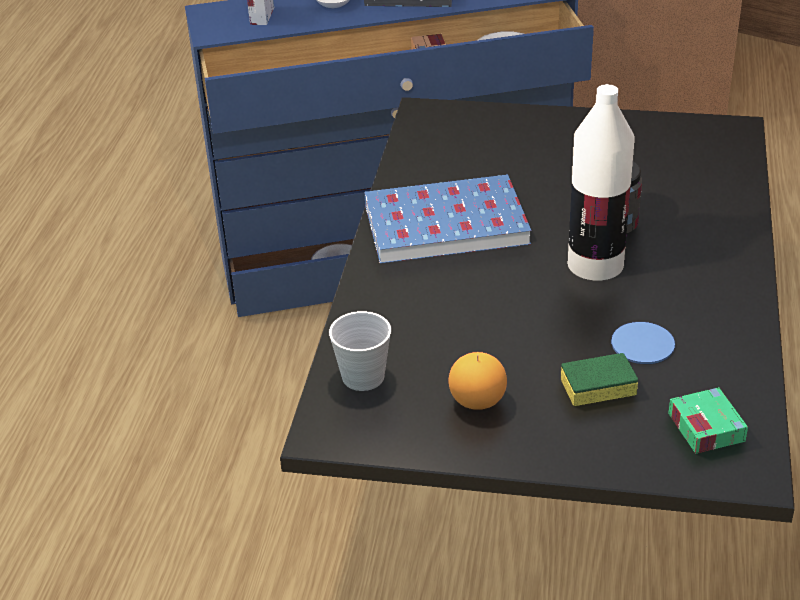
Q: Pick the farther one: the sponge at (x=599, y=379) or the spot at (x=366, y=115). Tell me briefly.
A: The more distant is the spot at (x=366, y=115).
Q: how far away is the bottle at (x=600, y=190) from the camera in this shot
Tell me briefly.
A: About 196cm.
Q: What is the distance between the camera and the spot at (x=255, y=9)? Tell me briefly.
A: Its depth is about 305cm.
